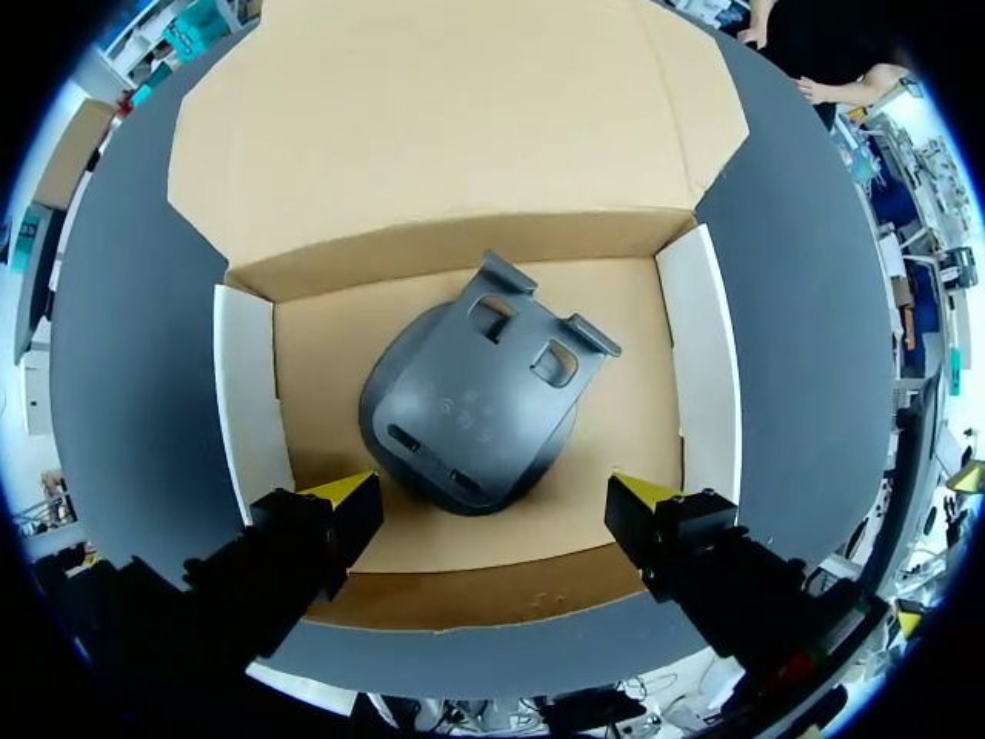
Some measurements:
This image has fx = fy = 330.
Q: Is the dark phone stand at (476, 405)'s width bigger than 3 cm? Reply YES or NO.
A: YES
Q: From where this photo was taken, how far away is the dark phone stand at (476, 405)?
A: Roughly 10.9 cm.
